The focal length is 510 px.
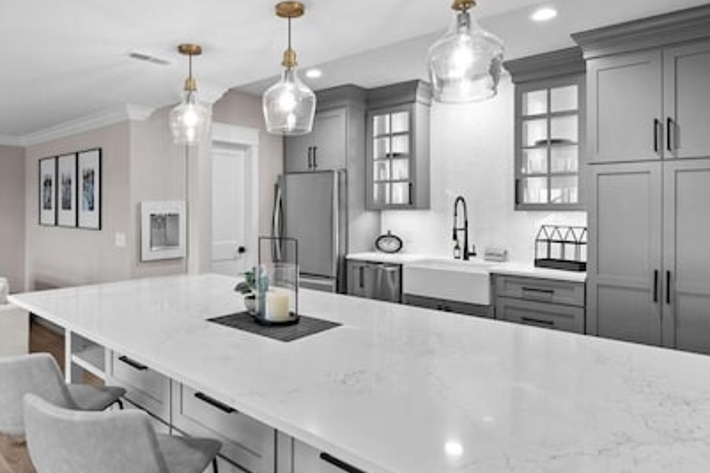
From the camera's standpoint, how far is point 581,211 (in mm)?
3884

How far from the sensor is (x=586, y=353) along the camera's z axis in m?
1.63

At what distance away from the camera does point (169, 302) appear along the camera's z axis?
2259 mm

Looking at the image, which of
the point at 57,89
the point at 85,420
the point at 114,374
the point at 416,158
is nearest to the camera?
the point at 85,420

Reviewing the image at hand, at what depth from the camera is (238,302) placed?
2.30 m

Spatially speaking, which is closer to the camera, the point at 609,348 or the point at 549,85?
the point at 609,348

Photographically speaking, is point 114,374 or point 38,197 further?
point 38,197

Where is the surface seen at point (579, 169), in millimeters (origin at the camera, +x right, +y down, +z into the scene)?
(1509, -470, 3656)

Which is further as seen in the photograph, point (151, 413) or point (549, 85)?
point (549, 85)

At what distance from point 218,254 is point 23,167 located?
3.09 m

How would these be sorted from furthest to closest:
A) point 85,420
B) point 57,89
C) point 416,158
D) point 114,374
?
point 416,158, point 57,89, point 114,374, point 85,420

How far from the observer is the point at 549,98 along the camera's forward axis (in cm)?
391

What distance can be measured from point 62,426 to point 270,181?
3964mm

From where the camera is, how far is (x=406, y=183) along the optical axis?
4.68 metres

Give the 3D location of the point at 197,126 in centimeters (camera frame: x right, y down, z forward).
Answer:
(-80, -56, 248)

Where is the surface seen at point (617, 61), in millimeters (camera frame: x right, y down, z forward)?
(1599, -1095, 3306)

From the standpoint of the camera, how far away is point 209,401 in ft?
5.37

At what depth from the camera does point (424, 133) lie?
4651 millimetres

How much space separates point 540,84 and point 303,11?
7.77 ft

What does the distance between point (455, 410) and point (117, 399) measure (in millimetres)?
1381

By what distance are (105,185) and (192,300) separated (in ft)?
8.69

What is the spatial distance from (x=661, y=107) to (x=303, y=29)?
219 cm

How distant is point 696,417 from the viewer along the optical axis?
1.19 metres
